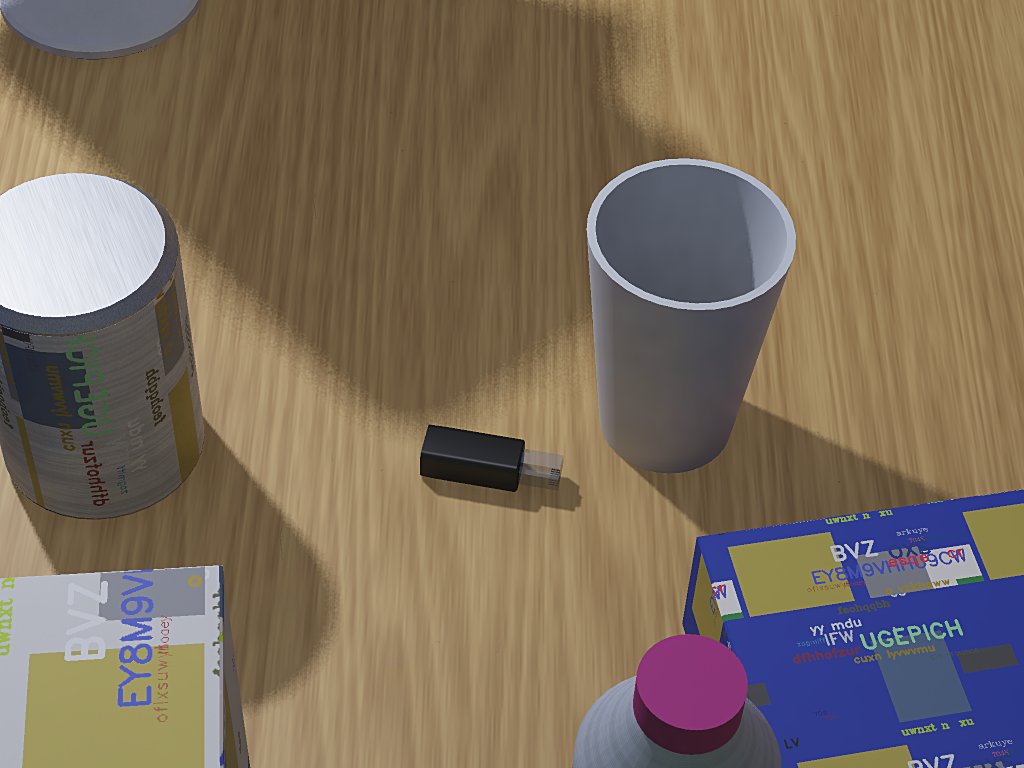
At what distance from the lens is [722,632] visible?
2.208 ft

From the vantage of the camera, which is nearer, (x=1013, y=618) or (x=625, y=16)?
(x=1013, y=618)

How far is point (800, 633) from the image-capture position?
667mm

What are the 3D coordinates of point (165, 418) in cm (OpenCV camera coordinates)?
(-12.2, 1.2, 72.7)

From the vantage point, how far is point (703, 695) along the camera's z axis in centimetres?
55.5

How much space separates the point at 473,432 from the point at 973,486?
0.188 m

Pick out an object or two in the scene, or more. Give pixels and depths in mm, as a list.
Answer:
- can (94, 348): 680 mm

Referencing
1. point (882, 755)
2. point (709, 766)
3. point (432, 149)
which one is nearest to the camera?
point (709, 766)

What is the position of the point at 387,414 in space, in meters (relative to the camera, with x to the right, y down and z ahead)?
(-0.047, 0.012, 0.790)

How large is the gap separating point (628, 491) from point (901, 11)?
12.12 inches

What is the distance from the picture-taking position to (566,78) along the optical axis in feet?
2.997

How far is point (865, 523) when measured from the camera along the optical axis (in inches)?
27.41

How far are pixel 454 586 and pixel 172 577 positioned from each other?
0.207 meters

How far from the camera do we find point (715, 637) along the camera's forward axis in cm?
68.4

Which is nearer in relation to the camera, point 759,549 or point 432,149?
point 759,549

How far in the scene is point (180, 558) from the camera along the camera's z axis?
2.443 ft

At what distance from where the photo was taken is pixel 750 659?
0.661 metres

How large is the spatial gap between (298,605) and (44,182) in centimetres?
17.1
